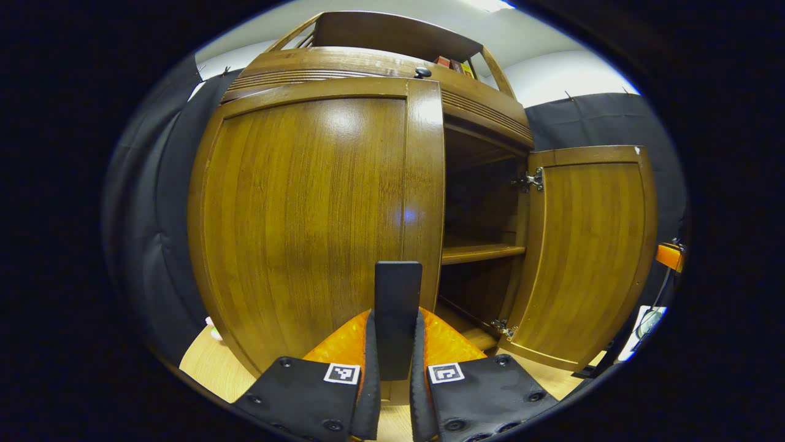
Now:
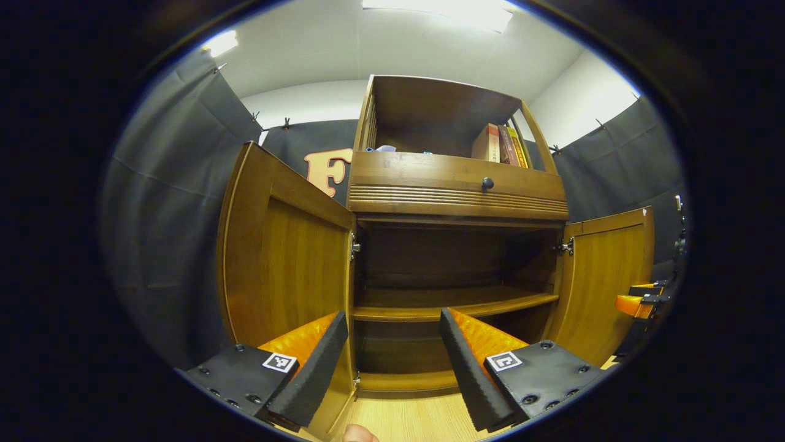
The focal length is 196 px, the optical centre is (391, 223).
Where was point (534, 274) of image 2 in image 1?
[486, 218]
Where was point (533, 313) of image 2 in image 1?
[491, 269]
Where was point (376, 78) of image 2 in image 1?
[325, 14]
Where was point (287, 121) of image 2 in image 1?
[226, 69]
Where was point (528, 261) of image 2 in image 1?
[479, 204]
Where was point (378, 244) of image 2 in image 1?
hidden
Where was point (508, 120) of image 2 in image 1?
[464, 61]
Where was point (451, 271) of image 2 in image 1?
hidden
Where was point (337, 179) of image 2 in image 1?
hidden
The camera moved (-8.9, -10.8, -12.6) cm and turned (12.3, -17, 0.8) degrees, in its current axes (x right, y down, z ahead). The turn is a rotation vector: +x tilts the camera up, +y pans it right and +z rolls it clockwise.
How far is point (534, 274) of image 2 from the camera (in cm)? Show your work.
Match in image 1: (486, 218)
Lens distortion: too large to triangulate
Depth: about 47.0 cm
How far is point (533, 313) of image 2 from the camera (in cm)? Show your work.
Match in image 1: (491, 269)
Lens distortion: too large to triangulate
Depth: about 43.3 cm
